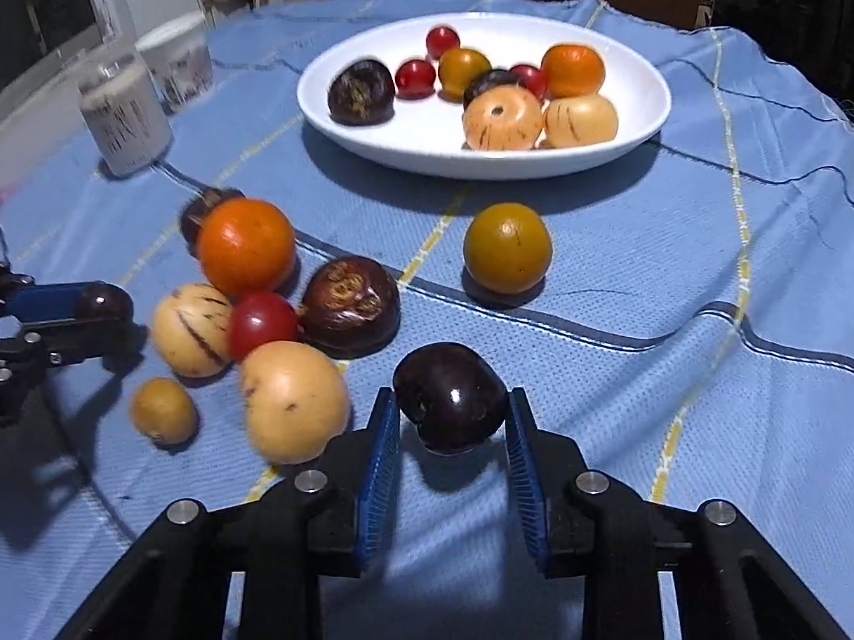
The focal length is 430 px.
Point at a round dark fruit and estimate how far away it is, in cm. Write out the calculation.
Location: (448, 391)
Edge pixels: (421, 347), (481, 442)
Size in pixels = √((481 - 421)² + (442 - 347)²) = 112 px
Physical size ≈ 3.1 cm
Distance from the camera = focal length × physical size / size in pixels = 430 × 3.1 / 112 = 11.9 cm
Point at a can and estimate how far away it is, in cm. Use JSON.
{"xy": [121, 106], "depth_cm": 22.8}
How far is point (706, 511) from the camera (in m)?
0.063
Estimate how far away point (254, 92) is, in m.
0.335
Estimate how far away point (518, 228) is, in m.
0.166
